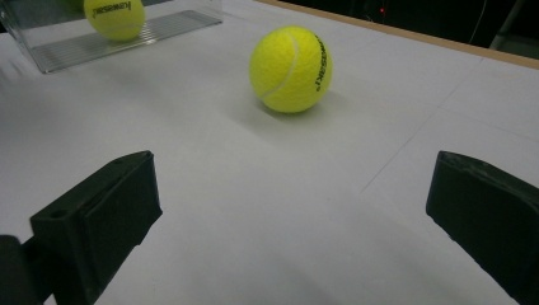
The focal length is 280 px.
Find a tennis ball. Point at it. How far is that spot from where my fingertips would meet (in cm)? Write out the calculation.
Where the fingertips would meet: at (290, 168), depth ≈ 11.2 cm
Tennis ball: at (290, 65), depth ≈ 19.1 cm
Ahead = object depth - fingertip depth = 19.1 - 11.2 = 7.9 cm
Right of the fingertips ≈ 0.6 cm
Down from the fingertips ≈ -6.7 cm
Total distance = sqrt(ahead^2 + right^2 + down^2) = sqrt(7.9^2 + 0.6^2 + (-6.7)^2) = 10.4 cm
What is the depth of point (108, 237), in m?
0.064
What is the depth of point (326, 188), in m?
0.173
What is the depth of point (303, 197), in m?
0.168
